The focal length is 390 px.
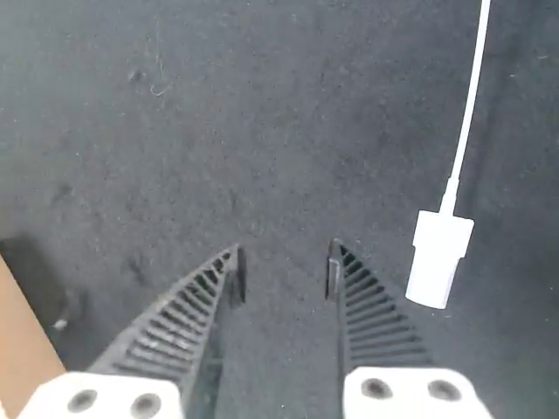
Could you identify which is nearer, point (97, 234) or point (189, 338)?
point (189, 338)

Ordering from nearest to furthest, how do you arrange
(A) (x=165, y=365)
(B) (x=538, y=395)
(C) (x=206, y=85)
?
1. (A) (x=165, y=365)
2. (B) (x=538, y=395)
3. (C) (x=206, y=85)

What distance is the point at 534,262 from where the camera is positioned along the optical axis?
19.4 centimetres

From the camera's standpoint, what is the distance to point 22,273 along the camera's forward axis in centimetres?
29.5

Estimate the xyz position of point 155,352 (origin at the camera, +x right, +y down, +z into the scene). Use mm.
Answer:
(-29, 32, 88)

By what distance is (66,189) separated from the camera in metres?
0.29

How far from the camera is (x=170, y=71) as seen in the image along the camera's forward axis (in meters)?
0.28

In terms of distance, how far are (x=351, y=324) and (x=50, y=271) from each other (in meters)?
0.27

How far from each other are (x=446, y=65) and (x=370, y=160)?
2.57 inches

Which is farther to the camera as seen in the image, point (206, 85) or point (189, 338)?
point (206, 85)

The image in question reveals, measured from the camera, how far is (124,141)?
0.28 m

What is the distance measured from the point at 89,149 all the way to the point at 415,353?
27.8cm

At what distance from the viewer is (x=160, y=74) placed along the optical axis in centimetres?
28.0

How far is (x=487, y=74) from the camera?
0.688 ft

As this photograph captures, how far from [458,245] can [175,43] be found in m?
0.23

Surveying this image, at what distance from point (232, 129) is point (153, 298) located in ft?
0.40

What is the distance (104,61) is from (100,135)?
5.8 cm

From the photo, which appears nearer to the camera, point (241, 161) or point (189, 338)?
point (189, 338)

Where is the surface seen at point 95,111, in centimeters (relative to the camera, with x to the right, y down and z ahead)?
(-14.2, -7.3, 29.4)

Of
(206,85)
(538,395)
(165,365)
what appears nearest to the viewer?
(165,365)

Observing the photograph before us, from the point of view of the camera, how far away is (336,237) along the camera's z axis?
22.5 cm

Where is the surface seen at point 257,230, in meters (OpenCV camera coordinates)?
(-0.018, 0.013, 0.243)

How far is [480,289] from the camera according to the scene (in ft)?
0.66
